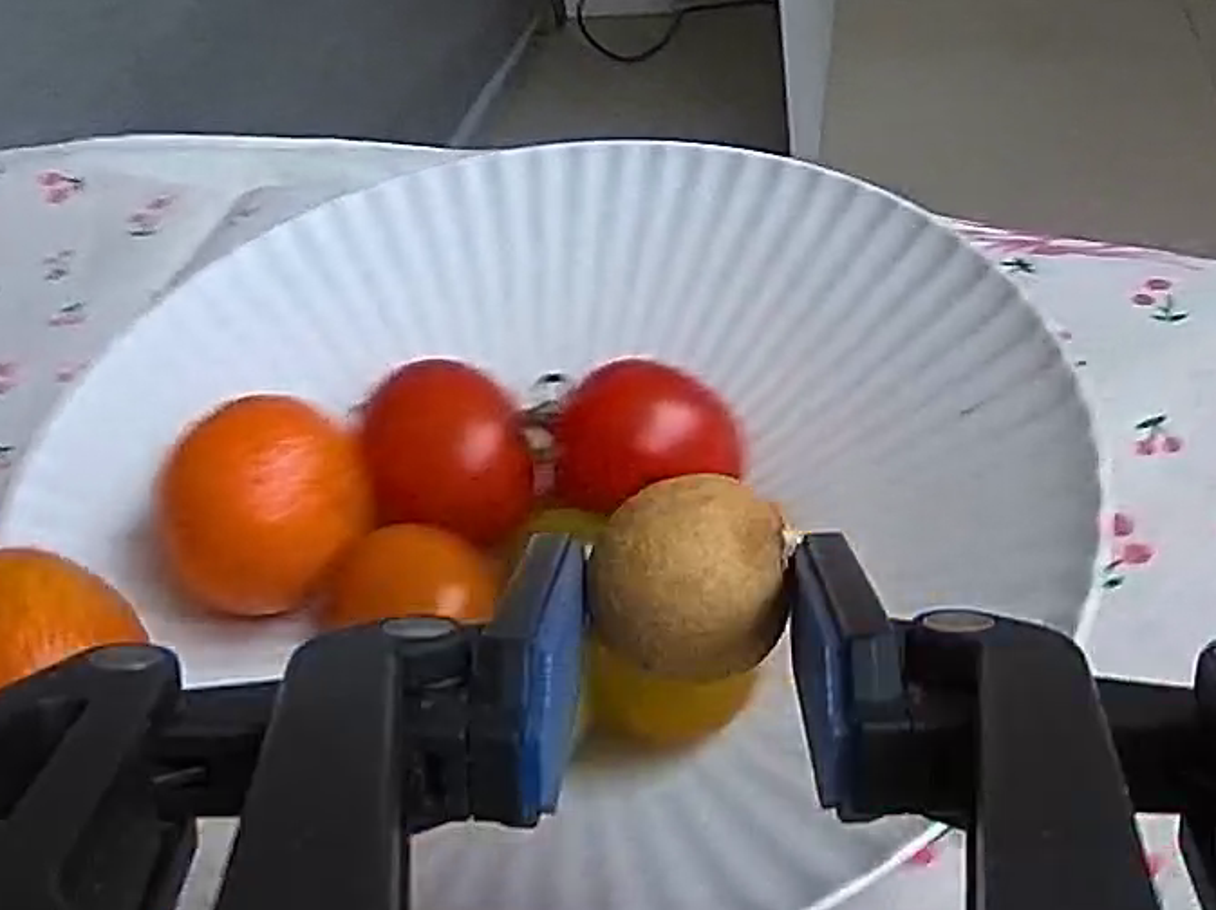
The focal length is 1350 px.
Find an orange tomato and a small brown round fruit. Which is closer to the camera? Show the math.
Orange tomato: pixel (259, 499), depth ≈ 22.8 cm
Small brown round fruit: pixel (691, 557), depth ≈ 14.0 cm
Depths: 14.0 < 22.8
Closer to the camera: small brown round fruit
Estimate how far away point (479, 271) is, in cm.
31.4
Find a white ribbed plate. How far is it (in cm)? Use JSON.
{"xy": [911, 410], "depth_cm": 26.2}
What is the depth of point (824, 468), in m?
0.264
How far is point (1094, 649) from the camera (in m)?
0.245
